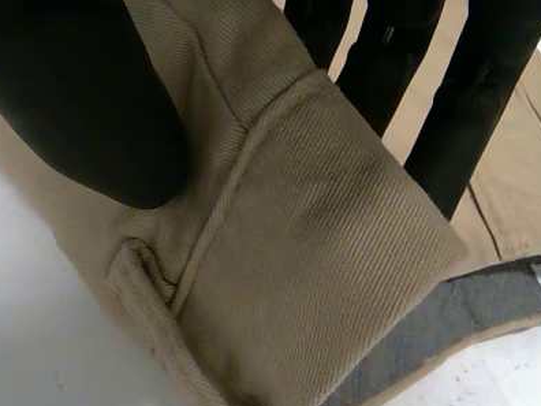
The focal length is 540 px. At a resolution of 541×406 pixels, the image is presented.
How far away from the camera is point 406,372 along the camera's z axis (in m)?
0.190

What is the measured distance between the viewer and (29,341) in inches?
5.22

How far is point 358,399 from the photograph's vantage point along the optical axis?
173mm

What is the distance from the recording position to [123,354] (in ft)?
0.470

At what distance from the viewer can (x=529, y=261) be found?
10.38 inches

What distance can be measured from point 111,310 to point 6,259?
31mm

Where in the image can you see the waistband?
(320, 226)

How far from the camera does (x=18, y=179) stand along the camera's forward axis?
0.153 m

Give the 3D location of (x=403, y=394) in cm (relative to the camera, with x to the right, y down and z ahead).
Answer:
(4.6, 6.6, 18.4)

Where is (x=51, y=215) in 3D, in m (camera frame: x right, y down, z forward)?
(-0.062, 0.003, 0.150)

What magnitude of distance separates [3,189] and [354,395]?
0.411 ft

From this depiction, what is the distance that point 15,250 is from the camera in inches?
5.64

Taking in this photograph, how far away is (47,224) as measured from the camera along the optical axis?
153 millimetres

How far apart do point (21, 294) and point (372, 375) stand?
0.115 m
